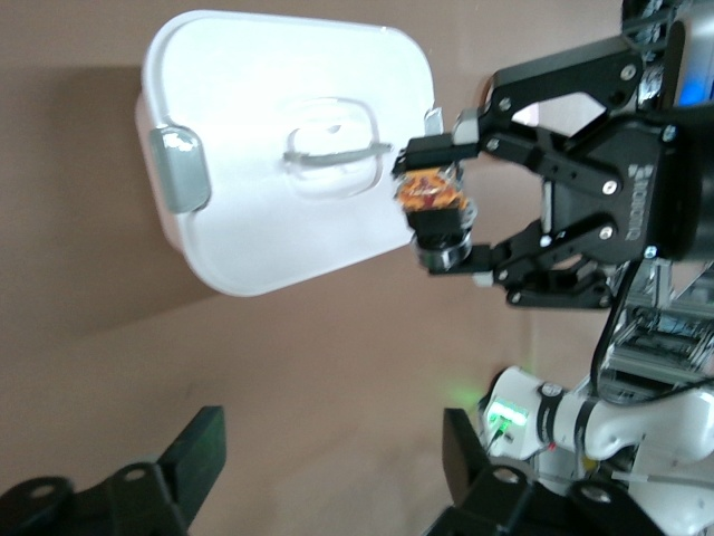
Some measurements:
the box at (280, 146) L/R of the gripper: Left
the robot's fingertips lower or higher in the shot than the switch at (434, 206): Lower
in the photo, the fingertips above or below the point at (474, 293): Below
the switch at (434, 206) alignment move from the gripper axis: 5.6 cm right and 9.4 cm up
